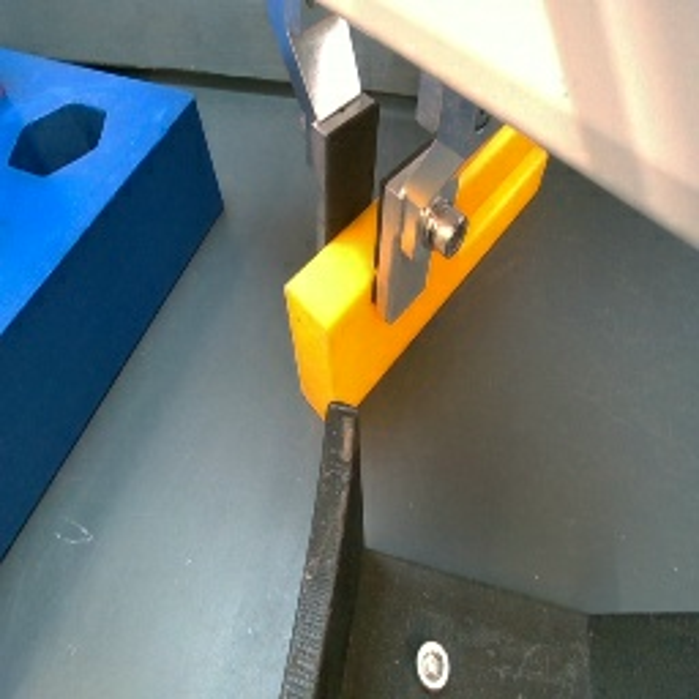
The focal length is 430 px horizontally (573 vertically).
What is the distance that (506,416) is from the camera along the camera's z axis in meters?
0.169

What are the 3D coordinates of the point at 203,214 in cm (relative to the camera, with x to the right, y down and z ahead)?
(-7.2, -5.4, 22.3)

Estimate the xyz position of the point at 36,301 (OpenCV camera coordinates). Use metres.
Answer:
(-0.106, -0.013, 0.147)

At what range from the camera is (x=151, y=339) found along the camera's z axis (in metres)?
0.199

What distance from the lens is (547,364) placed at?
179 millimetres

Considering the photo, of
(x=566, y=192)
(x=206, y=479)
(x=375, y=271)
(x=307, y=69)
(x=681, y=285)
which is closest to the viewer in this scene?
(x=307, y=69)

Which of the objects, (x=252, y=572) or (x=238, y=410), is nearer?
(x=252, y=572)

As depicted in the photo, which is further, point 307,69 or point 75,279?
point 75,279

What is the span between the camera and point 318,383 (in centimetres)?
16.3

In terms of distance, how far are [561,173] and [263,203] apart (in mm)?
165

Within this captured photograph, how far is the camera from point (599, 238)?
20.9 centimetres

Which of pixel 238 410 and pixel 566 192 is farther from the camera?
pixel 566 192

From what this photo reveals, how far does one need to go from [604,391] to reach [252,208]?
18.3cm

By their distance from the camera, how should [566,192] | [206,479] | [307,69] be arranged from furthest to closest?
[566,192], [206,479], [307,69]

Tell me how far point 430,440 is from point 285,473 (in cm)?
5.7

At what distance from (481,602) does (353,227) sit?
10.1cm

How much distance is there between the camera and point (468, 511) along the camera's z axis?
0.153m

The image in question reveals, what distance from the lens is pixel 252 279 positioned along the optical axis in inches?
8.35

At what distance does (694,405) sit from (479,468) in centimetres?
8.9

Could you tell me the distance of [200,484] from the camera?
0.540 feet

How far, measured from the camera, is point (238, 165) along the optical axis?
25.5 cm

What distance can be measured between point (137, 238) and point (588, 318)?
0.655ft

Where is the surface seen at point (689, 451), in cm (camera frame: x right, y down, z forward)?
(13.0, 2.8, 15.8)
